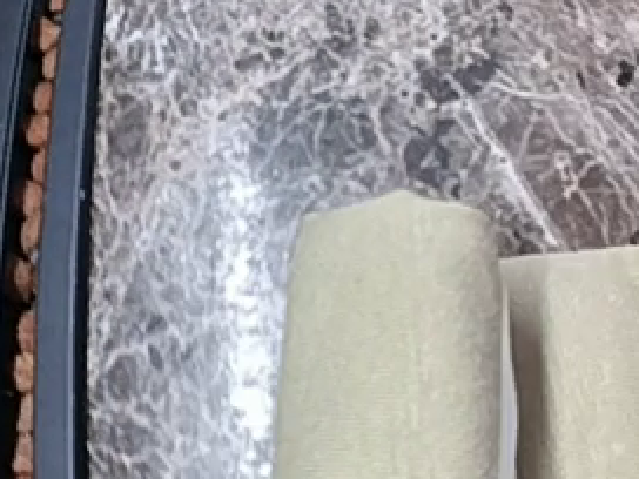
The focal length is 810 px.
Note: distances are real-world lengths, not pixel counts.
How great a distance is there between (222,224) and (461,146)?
0.138ft

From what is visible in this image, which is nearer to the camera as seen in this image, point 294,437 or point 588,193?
point 294,437

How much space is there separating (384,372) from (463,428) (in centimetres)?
1.1

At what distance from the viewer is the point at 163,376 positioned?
128 mm

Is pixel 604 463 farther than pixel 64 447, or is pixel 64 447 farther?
pixel 64 447

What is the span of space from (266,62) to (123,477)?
0.078 meters

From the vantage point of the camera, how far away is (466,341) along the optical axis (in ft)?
0.286

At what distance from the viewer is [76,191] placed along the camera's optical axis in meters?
0.146

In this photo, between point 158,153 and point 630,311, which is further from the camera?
point 158,153

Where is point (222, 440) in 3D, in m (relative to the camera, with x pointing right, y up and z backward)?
(-0.015, -0.031, -0.122)

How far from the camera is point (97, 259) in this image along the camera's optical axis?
0.139 m

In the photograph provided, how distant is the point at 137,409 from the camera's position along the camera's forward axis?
0.127m

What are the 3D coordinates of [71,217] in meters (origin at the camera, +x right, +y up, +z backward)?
(-0.046, 0.005, -0.144)

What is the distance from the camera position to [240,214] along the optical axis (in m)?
0.136

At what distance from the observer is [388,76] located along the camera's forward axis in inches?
5.52

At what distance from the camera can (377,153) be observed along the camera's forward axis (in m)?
0.135

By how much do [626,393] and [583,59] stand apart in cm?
6.0
